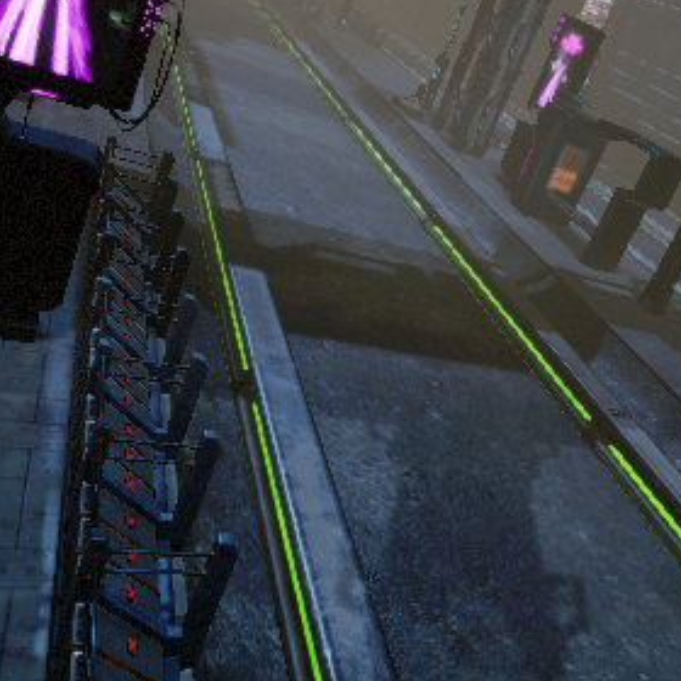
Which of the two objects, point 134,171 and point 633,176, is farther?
point 633,176

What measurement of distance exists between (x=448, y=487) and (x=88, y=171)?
6.54 m

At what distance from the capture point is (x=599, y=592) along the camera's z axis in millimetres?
10663

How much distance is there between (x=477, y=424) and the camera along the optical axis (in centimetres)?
1356

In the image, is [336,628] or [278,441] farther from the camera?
[278,441]

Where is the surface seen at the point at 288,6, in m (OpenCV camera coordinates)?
(-3.29, -22.57, 51.76)

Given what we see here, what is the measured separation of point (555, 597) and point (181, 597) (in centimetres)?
538

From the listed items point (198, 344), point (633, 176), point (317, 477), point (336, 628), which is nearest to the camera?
point (336, 628)

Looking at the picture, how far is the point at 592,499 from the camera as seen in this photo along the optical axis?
498 inches

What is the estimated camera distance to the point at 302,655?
8134 mm

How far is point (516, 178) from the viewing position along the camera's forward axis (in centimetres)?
2553

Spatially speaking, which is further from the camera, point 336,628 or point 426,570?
point 426,570

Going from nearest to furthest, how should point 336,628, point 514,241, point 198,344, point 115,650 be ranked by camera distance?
point 115,650 → point 336,628 → point 198,344 → point 514,241

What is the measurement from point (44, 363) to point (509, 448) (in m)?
7.37

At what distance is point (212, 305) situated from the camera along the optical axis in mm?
14018

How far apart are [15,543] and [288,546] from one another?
3.07 meters

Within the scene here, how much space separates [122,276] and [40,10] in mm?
3435

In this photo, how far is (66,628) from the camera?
5973 mm

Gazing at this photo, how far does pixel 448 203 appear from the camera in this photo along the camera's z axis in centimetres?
2443

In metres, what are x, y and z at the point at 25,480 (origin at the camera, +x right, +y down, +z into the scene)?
(-2.71, 1.20, 7.78)

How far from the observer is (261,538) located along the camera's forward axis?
31.4 ft

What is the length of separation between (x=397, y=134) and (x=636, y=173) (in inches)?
621

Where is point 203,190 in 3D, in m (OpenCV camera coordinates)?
(-2.96, -3.45, 18.18)
